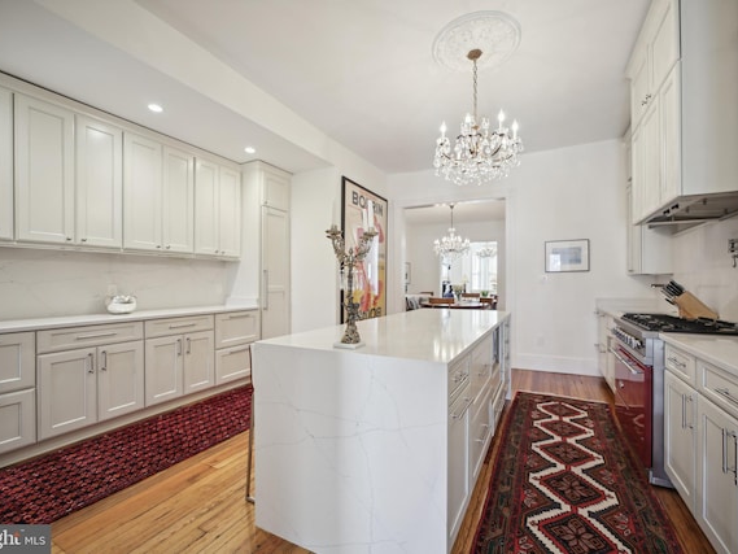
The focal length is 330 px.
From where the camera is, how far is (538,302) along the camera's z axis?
4.45 metres

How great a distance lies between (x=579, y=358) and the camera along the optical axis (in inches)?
166

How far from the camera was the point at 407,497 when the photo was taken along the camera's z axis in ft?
4.11

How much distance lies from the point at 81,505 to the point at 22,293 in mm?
1759

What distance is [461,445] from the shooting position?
1.42 meters

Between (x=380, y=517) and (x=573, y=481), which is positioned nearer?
(x=380, y=517)

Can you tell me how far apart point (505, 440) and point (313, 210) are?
3.30 meters

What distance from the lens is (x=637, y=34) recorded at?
230 centimetres

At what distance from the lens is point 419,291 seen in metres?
10.7

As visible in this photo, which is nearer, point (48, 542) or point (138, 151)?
point (48, 542)

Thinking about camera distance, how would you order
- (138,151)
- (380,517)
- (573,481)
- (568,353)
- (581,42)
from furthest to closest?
1. (568,353)
2. (138,151)
3. (581,42)
4. (573,481)
5. (380,517)

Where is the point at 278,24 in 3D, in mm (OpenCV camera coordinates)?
(-627, -1753, 2310)

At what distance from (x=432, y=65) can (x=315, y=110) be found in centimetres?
135

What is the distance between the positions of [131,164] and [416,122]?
2.85 m

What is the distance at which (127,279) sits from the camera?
3.24 m

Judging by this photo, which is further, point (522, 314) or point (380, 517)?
point (522, 314)

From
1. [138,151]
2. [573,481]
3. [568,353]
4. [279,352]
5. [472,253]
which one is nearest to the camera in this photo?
[279,352]

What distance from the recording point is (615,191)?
4.06 metres

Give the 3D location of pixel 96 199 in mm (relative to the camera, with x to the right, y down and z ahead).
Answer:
(-2246, -643, 2786)

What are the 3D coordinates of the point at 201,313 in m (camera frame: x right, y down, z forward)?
(-1.64, 0.36, 3.29)

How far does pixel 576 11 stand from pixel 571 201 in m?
2.65

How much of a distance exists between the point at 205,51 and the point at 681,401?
3809mm

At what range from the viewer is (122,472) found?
6.85 feet
